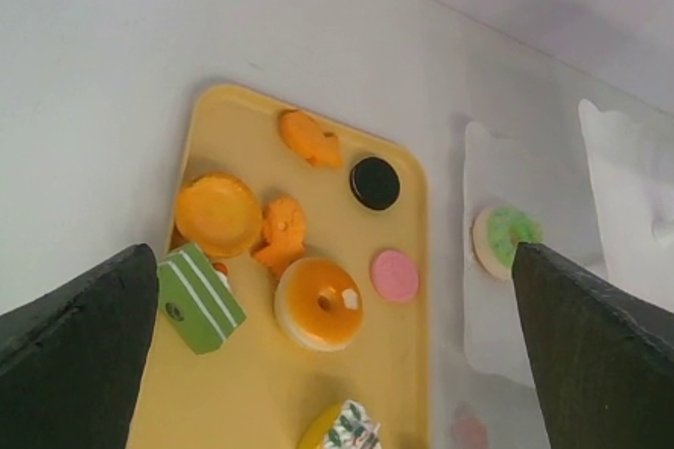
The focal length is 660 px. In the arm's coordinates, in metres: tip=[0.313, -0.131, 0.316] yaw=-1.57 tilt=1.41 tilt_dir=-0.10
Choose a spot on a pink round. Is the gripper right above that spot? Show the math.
Pink round: pixel (394, 276)
Where the gripper would land: (65, 427)
Error right in the image ≈ 0.233 m
Error up in the image ≈ 0.135 m
Image right, in the arm's axes = (cos(yaw), sin(yaw)) = (cos(-1.57), sin(-1.57)) = (0.001, -1.000)
Image up, in the arm's axes = (-sin(yaw), cos(yaw)) = (1.000, 0.001)
Move = error right × image right + error up × image up = 0.233 × (0.001, -1.000) + 0.135 × (1.000, 0.001) = (0.135, -0.233) m
New position = tip + move = (0.313, -0.131) + (0.135, -0.233) = (0.448, -0.364) m
Distance to move = √(0.135² + (-0.233)²) = 0.269 m
Lined up (within 0.02 m)? 0.269 ≥ 0.02, so no
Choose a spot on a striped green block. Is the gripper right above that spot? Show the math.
Striped green block: pixel (198, 303)
Where the gripper would land: (65, 427)
Error right in the image ≈ 0.058 m
Error up in the image ≈ 0.074 m
Image right, in the arm's axes = (cos(yaw), sin(yaw)) = (cos(-1.57), sin(-1.57)) = (0.001, -1.000)
Image up, in the arm's axes = (-sin(yaw), cos(yaw)) = (1.000, 0.001)
Move = error right × image right + error up × image up = 0.058 × (0.001, -1.000) + 0.074 × (1.000, 0.001) = (0.074, -0.058) m
New position = tip + move = (0.313, -0.131) + (0.074, -0.058) = (0.387, -0.189) m
Distance to move = √(0.074² + (-0.058)²) = 0.094 m
Lined up (within 0.02 m)? 0.094 ≥ 0.02, so no
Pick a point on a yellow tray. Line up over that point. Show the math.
Yellow tray: pixel (228, 402)
Where the gripper would land: (65, 427)
Error right in the image ≈ 0.099 m
Error up in the image ≈ 0.024 m
Image right, in the arm's axes = (cos(yaw), sin(yaw)) = (cos(-1.57), sin(-1.57)) = (0.001, -1.000)
Image up, in the arm's axes = (-sin(yaw), cos(yaw)) = (1.000, 0.001)
Move = error right × image right + error up × image up = 0.099 × (0.001, -1.000) + 0.024 × (1.000, 0.001) = (0.024, -0.099) m
New position = tip + move = (0.313, -0.131) + (0.024, -0.099) = (0.337, -0.230) m
Distance to move = √(0.024² + (-0.099)²) = 0.102 m
Already lined up (within 0.02 m)? 0.102 ≥ 0.02, so no
